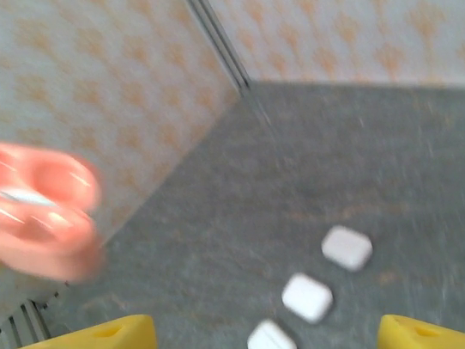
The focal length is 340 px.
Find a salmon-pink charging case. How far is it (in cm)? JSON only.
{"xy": [43, 192], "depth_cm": 12.7}
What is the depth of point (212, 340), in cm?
43.8
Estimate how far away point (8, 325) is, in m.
0.674
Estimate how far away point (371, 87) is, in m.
0.624
